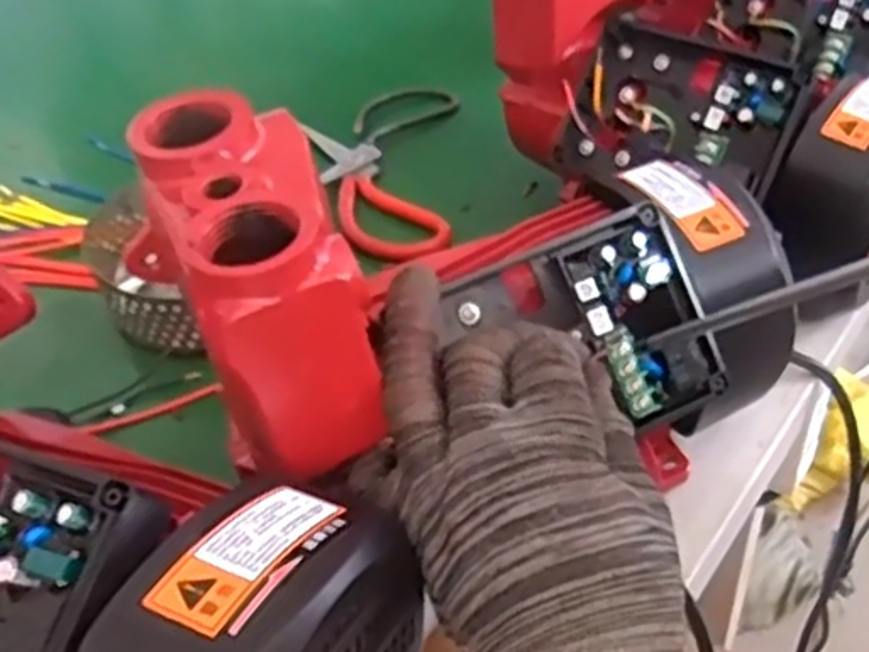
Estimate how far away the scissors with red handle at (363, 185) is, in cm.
68.2
